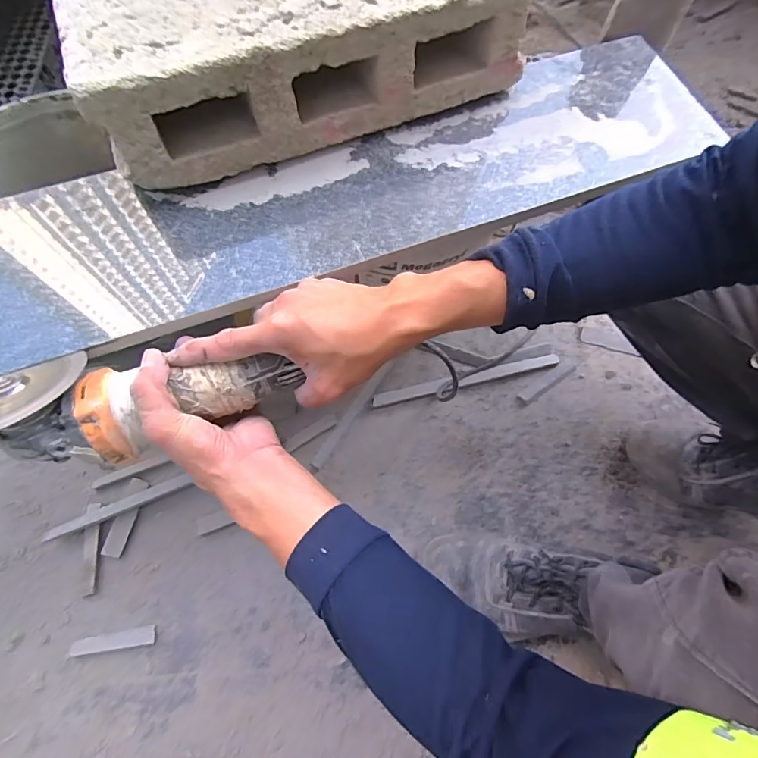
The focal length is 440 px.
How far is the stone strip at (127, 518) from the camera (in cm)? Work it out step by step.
Edge pixels: (140, 478), (109, 558)
Actual span ≈ 12.0 cm
Apparent span = sqrt((140 - 109)^2 + (558 - 478)^2) = 86 px
Depth = focal length * actual span / apparent span = 440 * 12.0 / 86 = 61.4 cm
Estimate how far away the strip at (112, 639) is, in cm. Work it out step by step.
Edge pixels: (69, 648), (156, 634)
Actual span ≈ 11.4 cm
Apparent span = sqrt((156 - 69)^2 + (648 - 634)^2) = 88 px
Depth = focal length * actual span / apparent span = 440 * 11.4 / 88 = 57.0 cm
